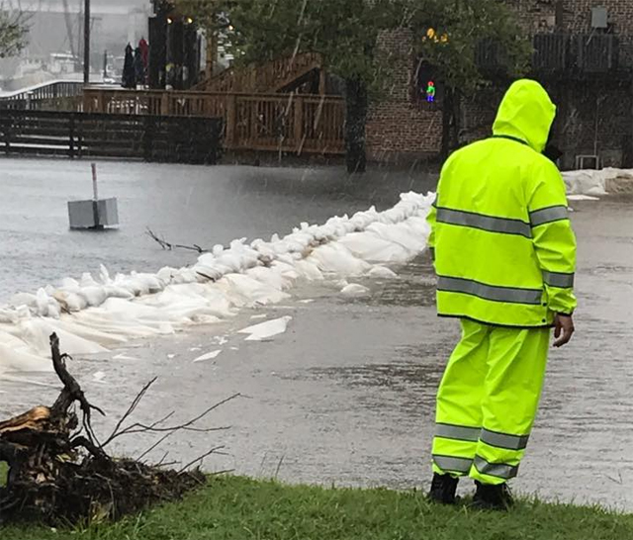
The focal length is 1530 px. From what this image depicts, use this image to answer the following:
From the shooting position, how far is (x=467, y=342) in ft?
21.5

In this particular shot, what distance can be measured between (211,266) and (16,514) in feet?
29.3

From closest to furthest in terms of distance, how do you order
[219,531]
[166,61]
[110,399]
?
[219,531], [110,399], [166,61]

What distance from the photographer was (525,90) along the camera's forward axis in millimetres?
6676

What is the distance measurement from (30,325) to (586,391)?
4.02 meters

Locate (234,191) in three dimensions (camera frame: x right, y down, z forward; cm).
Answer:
(-164, -158, 3088)

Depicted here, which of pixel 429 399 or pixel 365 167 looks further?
pixel 365 167

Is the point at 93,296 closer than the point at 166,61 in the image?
Yes

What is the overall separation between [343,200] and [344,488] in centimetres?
2263

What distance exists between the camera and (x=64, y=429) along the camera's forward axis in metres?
5.96

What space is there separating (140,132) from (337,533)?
34.9 metres

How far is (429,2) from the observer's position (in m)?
35.5

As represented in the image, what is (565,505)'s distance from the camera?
671 centimetres

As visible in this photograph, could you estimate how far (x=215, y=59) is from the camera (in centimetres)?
4881

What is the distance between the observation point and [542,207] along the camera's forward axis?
21.0 ft

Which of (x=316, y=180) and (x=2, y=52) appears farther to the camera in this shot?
(x=2, y=52)

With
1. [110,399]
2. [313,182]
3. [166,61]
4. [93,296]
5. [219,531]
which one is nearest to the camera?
[219,531]

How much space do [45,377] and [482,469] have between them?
181 inches

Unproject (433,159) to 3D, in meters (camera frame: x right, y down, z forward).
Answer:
(3.29, -3.10, 43.03)

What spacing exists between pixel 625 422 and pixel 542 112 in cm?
335

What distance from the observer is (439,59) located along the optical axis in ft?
120

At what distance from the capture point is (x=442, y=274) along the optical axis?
21.9ft

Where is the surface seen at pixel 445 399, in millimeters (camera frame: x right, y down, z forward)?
(554, 554, 6586)
